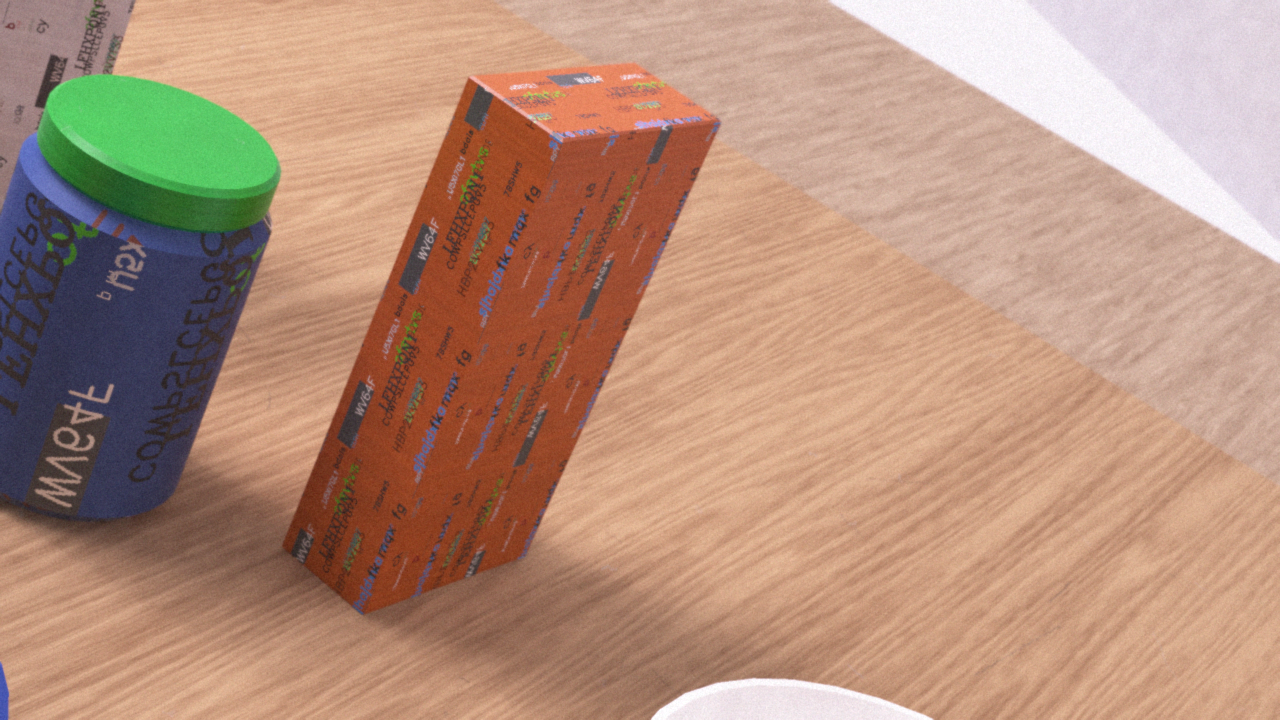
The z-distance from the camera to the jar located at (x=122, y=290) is 68.2 cm.
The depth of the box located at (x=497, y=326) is 70.3 cm.
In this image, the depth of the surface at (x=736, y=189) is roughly 120.5 cm.
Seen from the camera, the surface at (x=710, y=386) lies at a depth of 99.0 cm.
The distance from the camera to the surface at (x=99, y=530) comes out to 72.7 cm.
